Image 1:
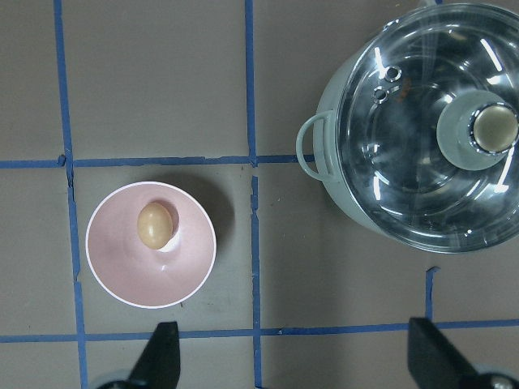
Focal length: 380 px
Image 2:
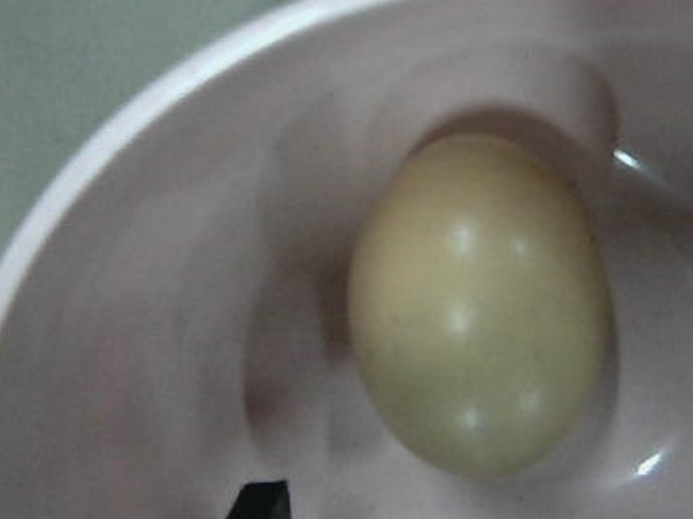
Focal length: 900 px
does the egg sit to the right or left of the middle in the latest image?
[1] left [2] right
[2]
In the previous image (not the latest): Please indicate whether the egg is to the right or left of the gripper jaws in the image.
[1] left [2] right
[1]
